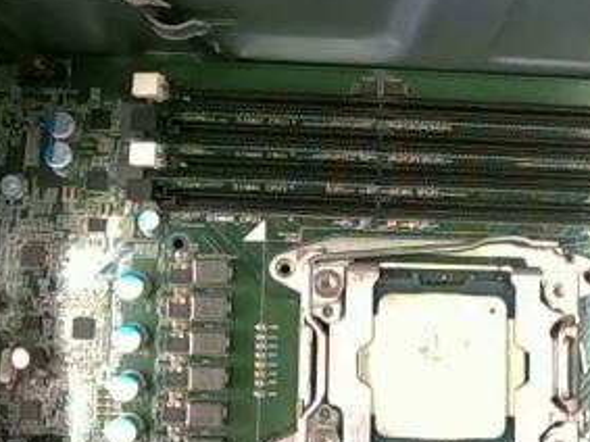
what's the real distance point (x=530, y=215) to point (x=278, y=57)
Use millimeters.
Approximately 93 millimeters
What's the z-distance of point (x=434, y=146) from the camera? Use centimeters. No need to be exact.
Approximately 26 centimeters
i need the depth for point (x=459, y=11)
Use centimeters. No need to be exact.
Approximately 22 centimeters
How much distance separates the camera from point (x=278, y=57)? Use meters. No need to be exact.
Approximately 0.26 meters
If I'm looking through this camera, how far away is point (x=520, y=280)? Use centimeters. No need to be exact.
Approximately 25 centimeters
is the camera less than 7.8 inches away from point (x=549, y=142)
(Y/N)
N
